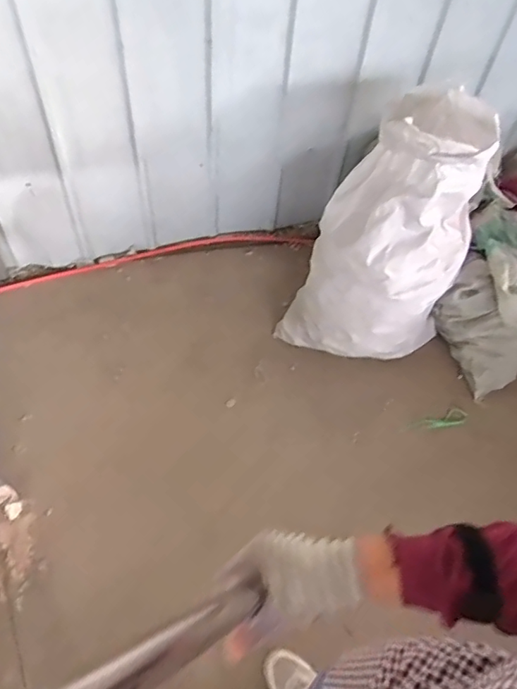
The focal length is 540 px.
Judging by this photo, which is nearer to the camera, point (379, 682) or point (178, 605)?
point (379, 682)

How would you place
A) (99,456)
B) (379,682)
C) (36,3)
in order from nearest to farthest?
(379,682)
(36,3)
(99,456)

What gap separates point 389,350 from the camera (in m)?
1.76

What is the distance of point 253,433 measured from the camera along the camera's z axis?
1.89 meters

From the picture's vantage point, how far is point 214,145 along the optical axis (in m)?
1.76

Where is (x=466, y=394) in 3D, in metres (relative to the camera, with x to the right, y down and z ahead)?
(0.706, 0.170, 1.849)

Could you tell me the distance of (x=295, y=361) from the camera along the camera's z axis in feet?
5.95

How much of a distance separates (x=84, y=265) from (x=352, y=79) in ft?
3.66

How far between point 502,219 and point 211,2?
1.08 meters

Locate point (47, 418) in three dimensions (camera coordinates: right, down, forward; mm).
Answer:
(-612, 215, 1571)

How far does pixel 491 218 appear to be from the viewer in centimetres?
172.7

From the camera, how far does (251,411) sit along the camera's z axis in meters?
1.86

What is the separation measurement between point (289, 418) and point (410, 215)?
0.82m

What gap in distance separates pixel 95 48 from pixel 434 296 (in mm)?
1154

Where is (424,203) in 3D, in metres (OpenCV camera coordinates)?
(0.416, -0.353, 1.353)

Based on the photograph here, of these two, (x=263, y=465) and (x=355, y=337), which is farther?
(x=263, y=465)

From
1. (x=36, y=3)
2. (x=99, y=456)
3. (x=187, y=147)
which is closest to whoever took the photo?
(x=36, y=3)

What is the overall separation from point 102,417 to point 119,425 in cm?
5.5

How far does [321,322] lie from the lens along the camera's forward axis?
1708mm

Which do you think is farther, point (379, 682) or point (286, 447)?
point (286, 447)

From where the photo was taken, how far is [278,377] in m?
1.82

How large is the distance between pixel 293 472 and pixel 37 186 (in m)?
1.28

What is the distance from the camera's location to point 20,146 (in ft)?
5.09
